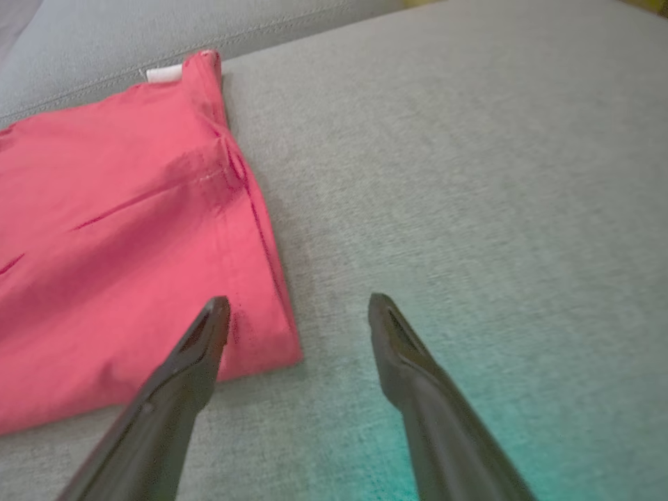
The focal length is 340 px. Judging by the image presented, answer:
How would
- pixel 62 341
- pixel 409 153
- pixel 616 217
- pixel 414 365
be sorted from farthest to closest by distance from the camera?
pixel 409 153 > pixel 616 217 > pixel 62 341 > pixel 414 365

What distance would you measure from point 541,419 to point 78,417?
5.70 inches

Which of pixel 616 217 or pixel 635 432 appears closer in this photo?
pixel 635 432

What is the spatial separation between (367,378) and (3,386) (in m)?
0.12

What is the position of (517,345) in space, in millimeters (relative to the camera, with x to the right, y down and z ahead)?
(57, 30, 112)

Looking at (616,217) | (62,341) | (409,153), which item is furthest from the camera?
(409,153)

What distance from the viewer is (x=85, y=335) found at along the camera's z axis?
11.1 cm

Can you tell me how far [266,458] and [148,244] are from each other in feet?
0.30

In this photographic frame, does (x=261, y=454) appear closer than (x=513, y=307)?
Yes

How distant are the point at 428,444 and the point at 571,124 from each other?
0.561 ft

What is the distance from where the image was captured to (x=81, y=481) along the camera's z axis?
1.90 inches

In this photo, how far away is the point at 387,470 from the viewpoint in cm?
9.3

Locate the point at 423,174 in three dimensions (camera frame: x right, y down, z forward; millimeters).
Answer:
(39, -33, 158)

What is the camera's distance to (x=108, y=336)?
0.11m

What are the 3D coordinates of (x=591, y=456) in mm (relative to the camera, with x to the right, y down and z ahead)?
(70, 56, 94)

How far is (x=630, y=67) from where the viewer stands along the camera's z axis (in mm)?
205

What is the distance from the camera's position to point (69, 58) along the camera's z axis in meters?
0.37

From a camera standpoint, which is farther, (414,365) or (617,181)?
(617,181)

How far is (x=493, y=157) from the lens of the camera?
0.16 m

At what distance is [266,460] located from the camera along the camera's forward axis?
3.71 inches

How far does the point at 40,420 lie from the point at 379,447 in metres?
0.11

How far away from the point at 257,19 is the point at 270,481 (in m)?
0.44

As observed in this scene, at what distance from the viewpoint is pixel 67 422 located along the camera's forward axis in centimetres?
10.1
